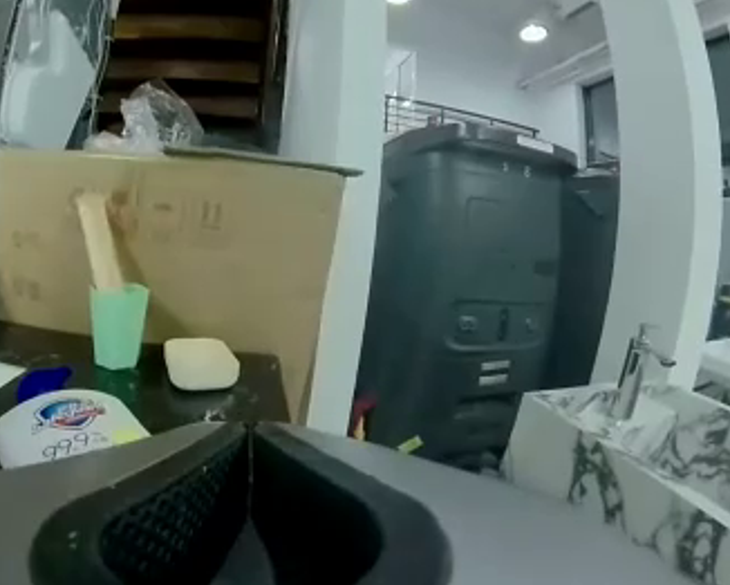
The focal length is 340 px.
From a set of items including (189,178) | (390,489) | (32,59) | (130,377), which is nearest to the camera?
(390,489)

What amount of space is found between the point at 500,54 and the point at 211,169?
4.612 meters

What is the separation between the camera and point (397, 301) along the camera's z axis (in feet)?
3.024

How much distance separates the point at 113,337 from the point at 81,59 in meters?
1.032

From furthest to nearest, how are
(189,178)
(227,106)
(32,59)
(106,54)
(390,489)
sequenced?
1. (227,106)
2. (106,54)
3. (32,59)
4. (189,178)
5. (390,489)

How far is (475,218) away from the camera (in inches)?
34.00

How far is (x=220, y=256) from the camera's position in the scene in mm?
396

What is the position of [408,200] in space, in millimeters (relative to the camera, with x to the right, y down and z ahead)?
(119, -236, 892)

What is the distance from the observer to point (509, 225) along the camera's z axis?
2.955 feet

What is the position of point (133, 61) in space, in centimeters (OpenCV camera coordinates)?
(-136.4, -148.1, 149.6)

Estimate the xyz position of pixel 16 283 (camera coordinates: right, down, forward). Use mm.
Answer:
(-492, -1, 319)

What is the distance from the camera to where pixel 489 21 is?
326.0cm

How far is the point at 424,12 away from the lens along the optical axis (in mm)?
3129

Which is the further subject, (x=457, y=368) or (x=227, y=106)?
(x=227, y=106)

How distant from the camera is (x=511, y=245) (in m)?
0.911

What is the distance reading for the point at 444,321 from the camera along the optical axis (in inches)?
34.65

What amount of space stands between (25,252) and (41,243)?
0.035 metres

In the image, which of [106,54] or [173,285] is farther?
[106,54]

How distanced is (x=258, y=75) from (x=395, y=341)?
1.838 m

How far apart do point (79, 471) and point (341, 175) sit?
1.352 feet

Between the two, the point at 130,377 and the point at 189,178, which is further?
the point at 189,178

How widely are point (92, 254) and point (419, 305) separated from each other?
0.742 m

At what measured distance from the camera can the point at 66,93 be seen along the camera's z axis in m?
0.612
